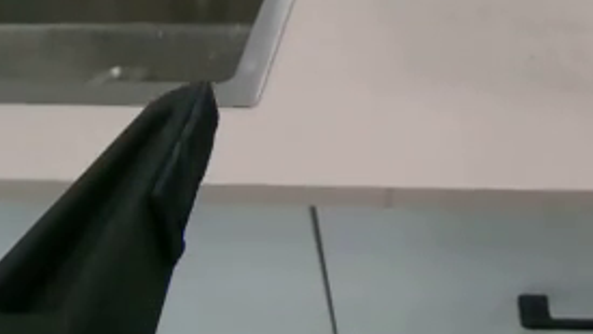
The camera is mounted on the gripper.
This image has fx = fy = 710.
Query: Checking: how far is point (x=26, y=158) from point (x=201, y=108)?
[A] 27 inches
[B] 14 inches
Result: B
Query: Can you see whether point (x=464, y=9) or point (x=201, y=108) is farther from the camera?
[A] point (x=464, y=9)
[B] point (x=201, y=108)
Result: A
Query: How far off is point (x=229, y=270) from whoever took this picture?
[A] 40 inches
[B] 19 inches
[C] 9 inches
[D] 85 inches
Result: B
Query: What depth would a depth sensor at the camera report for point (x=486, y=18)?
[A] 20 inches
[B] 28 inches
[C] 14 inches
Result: A
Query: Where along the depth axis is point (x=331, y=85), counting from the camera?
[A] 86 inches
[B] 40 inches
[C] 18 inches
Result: C
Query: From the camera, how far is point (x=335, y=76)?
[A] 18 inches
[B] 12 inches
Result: A
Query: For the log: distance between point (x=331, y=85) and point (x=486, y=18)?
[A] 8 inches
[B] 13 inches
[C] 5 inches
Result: C
